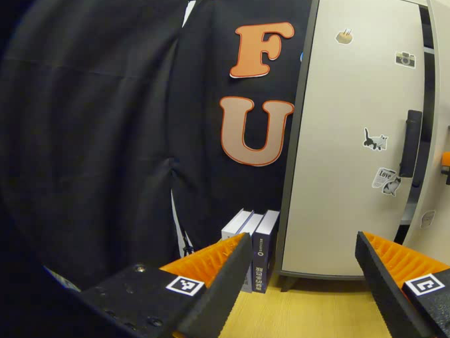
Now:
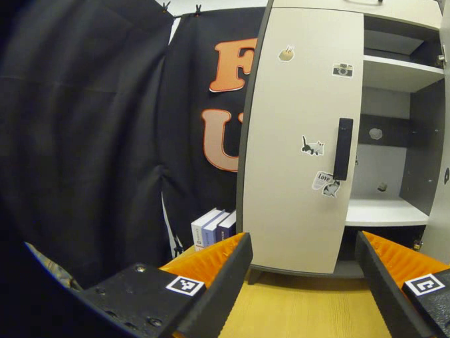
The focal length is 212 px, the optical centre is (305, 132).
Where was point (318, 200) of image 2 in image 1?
[376, 199]
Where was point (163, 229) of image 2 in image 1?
[172, 229]
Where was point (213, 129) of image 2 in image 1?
[232, 119]
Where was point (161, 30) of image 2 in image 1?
[175, 12]
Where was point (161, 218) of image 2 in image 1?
[170, 217]
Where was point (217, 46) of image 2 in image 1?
[238, 30]
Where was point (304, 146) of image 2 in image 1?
[366, 140]
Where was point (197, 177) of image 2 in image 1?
[211, 171]
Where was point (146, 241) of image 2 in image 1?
[154, 243]
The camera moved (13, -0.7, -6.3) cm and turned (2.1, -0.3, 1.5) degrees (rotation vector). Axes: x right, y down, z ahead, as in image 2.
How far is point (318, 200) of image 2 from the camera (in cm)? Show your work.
In image 1: (376, 199)
Lens distortion: too large to triangulate
Estimated depth ≈ 48.0 cm
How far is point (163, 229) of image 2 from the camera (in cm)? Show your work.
In image 1: (172, 229)
Lens distortion: too large to triangulate
Estimated depth ≈ 89.6 cm
